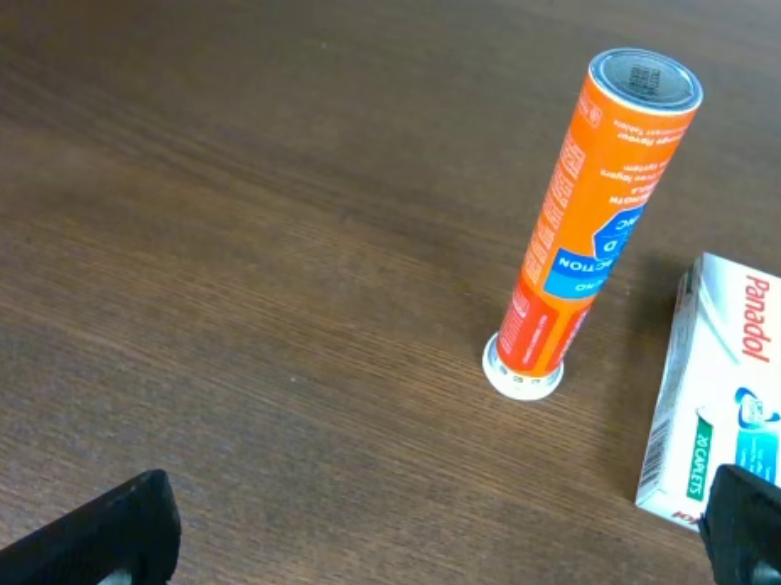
Q: Which half of a mirrored copy of this photo contains the white Panadol box at [732, 410], right or left?
A: left
Q: Ignoring the half of the frame that the orange cylindrical tube is missing from, which half remains to look at, right or left?
A: right
Q: Should a hand pushing the orange cylindrical tube toward the gripper rest on its right side, camera's view?
A: yes
Q: Hit the white Panadol box at [732, 410] sideways toward the farthest side edge of the frame. Which way is that, left or right?
A: left
